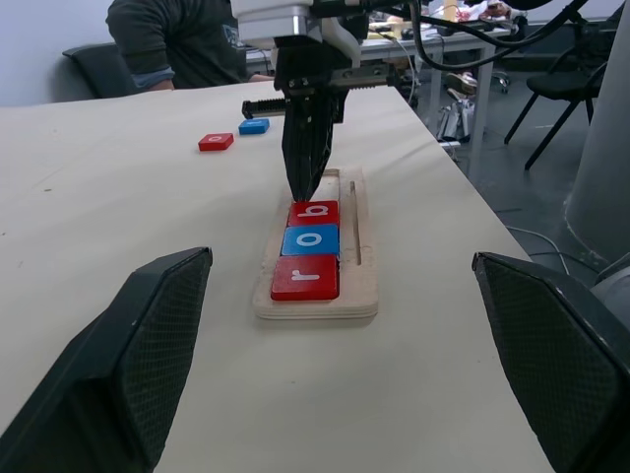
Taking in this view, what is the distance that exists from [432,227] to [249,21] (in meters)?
0.159

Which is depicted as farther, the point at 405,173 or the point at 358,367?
the point at 405,173

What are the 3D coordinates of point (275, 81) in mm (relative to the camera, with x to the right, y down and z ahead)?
(-27, -102, 255)

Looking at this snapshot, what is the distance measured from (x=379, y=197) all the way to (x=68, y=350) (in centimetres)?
23.9

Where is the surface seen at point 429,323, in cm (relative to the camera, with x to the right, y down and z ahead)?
(5.1, 3.9, 17.4)

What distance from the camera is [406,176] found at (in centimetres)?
31.0

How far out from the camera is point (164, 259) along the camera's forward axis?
8.8 cm

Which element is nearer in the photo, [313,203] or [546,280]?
[546,280]

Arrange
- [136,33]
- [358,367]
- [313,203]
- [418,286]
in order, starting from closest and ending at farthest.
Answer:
[358,367]
[418,286]
[313,203]
[136,33]

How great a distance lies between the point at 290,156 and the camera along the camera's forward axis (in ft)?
0.864

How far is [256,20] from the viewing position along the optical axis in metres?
0.209

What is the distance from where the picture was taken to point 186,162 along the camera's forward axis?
0.388 m

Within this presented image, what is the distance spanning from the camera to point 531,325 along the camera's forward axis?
7.7cm

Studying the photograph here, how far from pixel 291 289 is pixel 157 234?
12.8cm

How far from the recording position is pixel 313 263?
20.0cm

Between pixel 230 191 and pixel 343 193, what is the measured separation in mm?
92

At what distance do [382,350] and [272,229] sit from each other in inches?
4.37

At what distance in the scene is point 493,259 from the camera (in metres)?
0.094

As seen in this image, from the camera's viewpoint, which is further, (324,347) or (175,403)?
(324,347)

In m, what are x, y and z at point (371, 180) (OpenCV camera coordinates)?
(0.043, -0.044, 0.306)

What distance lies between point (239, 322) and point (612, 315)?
15.1cm

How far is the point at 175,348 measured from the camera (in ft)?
0.251

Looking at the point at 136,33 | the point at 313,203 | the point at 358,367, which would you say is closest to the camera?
the point at 358,367
